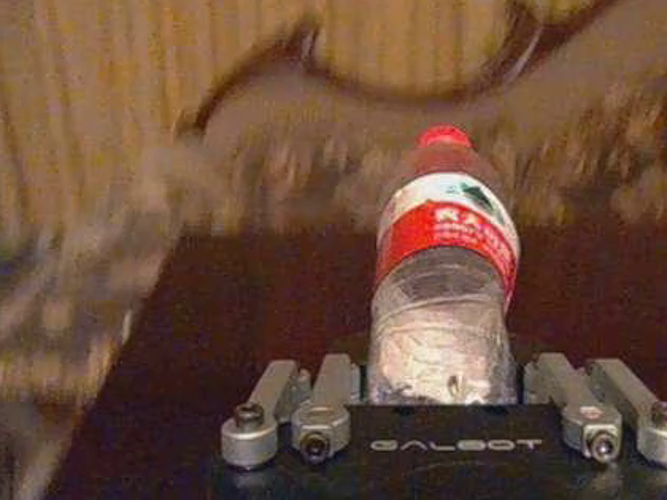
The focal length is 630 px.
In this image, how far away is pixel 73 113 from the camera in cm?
213.6

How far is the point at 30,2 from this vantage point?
6.502ft

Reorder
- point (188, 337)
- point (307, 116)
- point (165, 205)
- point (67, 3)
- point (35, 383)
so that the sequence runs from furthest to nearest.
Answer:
point (67, 3) → point (307, 116) → point (165, 205) → point (35, 383) → point (188, 337)

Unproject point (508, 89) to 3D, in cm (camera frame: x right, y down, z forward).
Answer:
(47.3, -43.4, 162.5)

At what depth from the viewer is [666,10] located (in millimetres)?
1527

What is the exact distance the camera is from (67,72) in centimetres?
208.0

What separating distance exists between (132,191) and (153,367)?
92.4cm

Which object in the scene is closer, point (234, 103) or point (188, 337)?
point (188, 337)

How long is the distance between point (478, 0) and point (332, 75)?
2.453 ft

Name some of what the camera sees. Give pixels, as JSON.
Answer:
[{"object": "bottle", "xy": [442, 272]}]

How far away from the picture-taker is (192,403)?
1.107 ft

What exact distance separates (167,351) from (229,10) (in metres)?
1.860

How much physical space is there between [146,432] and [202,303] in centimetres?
12.3

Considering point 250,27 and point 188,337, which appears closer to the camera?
point 188,337

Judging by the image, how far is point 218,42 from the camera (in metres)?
2.069

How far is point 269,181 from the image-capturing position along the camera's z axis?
1391 mm

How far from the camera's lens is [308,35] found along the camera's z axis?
1574 mm

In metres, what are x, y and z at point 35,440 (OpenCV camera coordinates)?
(-0.405, 0.259, 0.923)
